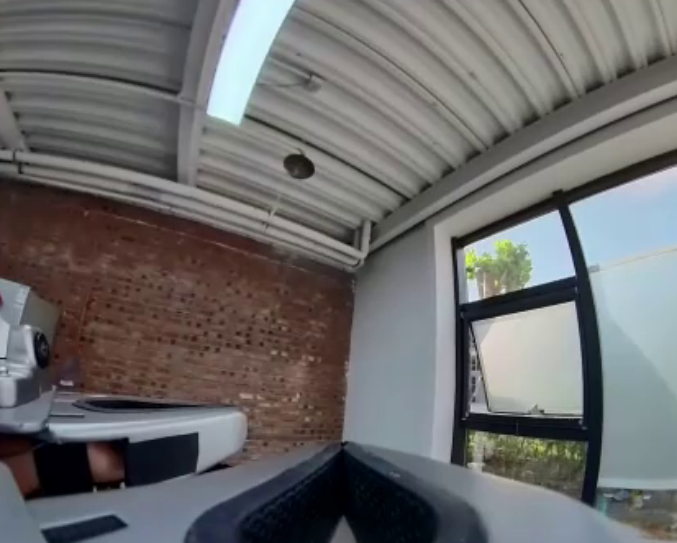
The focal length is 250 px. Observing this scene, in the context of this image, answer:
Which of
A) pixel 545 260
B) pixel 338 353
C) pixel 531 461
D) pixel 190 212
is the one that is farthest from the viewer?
pixel 338 353

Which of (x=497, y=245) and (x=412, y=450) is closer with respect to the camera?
(x=412, y=450)

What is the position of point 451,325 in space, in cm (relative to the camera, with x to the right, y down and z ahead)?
(85.0, 38.4, 172.3)

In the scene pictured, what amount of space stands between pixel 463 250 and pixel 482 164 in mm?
745

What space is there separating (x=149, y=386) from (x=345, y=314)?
6.261 ft

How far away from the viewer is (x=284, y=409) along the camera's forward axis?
1.935 metres

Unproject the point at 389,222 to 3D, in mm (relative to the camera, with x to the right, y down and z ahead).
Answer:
(477, -475, 2361)

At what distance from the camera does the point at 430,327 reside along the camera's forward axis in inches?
65.84

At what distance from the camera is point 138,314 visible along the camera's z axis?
64.84 inches

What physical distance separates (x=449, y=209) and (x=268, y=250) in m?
1.654

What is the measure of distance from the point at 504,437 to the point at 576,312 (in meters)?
0.953

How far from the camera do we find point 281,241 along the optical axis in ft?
7.685

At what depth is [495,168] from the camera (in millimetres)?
1483

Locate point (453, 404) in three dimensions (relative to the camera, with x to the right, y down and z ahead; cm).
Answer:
(82.4, 91.8, 149.2)

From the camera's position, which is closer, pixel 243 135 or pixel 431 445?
pixel 431 445

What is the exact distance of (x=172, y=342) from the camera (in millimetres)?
1709

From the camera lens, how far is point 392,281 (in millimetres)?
2243

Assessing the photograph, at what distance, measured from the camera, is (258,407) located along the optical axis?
1.834 metres

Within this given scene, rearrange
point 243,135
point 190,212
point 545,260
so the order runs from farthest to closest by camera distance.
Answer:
point 190,212 → point 243,135 → point 545,260

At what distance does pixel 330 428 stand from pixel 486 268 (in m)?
2.009

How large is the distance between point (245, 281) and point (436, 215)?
1737mm

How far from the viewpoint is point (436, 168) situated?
6.062 ft

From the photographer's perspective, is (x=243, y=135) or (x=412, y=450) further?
(x=243, y=135)
